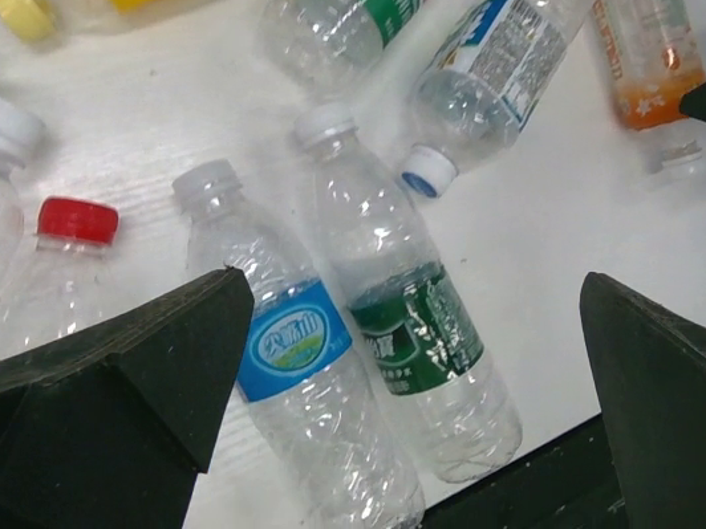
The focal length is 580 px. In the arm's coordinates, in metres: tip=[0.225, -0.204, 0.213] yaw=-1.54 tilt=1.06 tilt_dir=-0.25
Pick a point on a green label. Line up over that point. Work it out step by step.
Green label: pixel (417, 329)
Spot straight below the gripper: (291, 279)
Error right in the picture ≈ 0.067 m
Error up in the picture ≈ -0.026 m
Picture right, in the arm's axes = (cos(yaw), sin(yaw)) = (cos(-1.54), sin(-1.54)) = (0.031, -1.000)
Picture up, in the arm's axes = (-sin(yaw), cos(yaw)) = (1.000, 0.031)
Move = error right × picture right + error up × picture up = 0.067 × (0.031, -1.000) + (-0.026) × (1.000, 0.031) = (-0.024, -0.068) m
Goal = tip + move = (0.225, -0.204) + (-0.024, -0.068) = (0.201, -0.272) m
Length of the move = √((-0.024)² + (-0.068)²) = 0.072 m
Lined up before moving (within 0.02 m)? 0.072 ≥ 0.02, so no
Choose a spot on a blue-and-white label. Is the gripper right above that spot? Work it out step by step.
Blue-and-white label: pixel (300, 340)
Spot straight below the gripper: (291, 279)
Error right in the picture ≈ 0.004 m
Error up in the picture ≈ -0.029 m
Picture right, in the arm's axes = (cos(yaw), sin(yaw)) = (cos(-1.54), sin(-1.54)) = (0.031, -1.000)
Picture up, in the arm's axes = (-sin(yaw), cos(yaw)) = (1.000, 0.031)
Move = error right × picture right + error up × picture up = 0.004 × (0.031, -1.000) + (-0.029) × (1.000, 0.031) = (-0.029, -0.005) m
Goal = tip + move = (0.225, -0.204) + (-0.029, -0.005) = (0.196, -0.209) m
Length of the move = √((-0.029)² + (-0.005)²) = 0.029 m
Lined up (within 0.02 m)? 0.029 ≥ 0.02, so no
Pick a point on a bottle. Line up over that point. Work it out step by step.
Bottle: pixel (453, 412)
Spot straight below the gripper: (291, 279)
Error right in the picture ≈ 0.089 m
Error up in the picture ≈ -0.073 m
Picture right, in the arm's axes = (cos(yaw), sin(yaw)) = (cos(-1.54), sin(-1.54)) = (0.031, -1.000)
Picture up, in the arm's axes = (-sin(yaw), cos(yaw)) = (1.000, 0.031)
Move = error right × picture right + error up × picture up = 0.089 × (0.031, -1.000) + (-0.073) × (1.000, 0.031) = (-0.070, -0.091) m
Goal = tip + move = (0.225, -0.204) + (-0.070, -0.091) = (0.155, -0.295) m
Length of the move = √((-0.070)² + (-0.091)²) = 0.115 m
Lined up before moving (within 0.02 m)? 0.115 ≥ 0.02, so no
